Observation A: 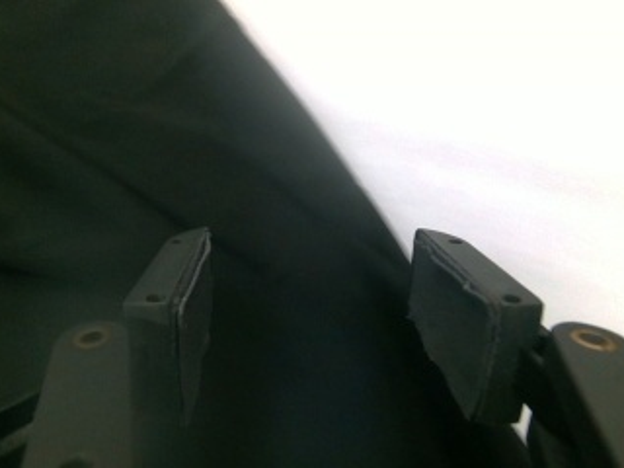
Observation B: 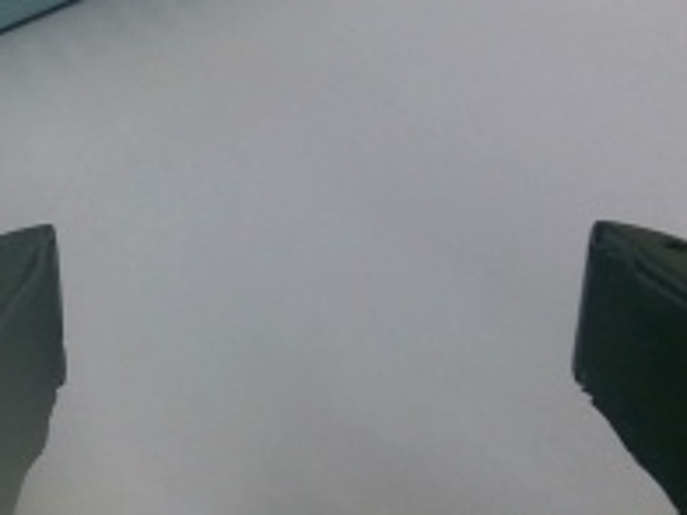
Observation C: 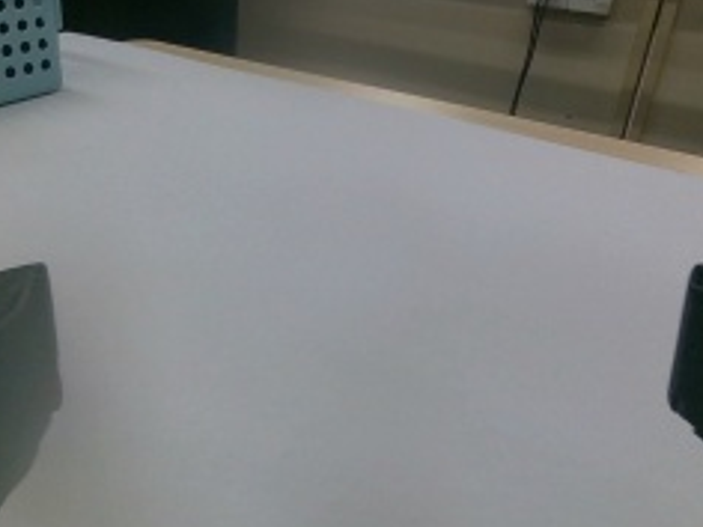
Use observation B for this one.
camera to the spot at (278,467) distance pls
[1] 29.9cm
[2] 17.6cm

[2] 17.6cm

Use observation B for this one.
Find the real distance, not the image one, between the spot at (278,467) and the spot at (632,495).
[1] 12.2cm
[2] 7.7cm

[2] 7.7cm

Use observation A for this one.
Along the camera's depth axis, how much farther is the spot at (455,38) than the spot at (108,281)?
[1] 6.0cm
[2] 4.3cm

[1] 6.0cm

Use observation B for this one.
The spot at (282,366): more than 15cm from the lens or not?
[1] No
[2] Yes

[2] Yes

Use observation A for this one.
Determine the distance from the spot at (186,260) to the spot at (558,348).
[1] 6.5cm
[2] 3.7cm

[1] 6.5cm

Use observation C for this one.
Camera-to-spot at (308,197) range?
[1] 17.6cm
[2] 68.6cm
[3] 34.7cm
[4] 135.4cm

[3] 34.7cm

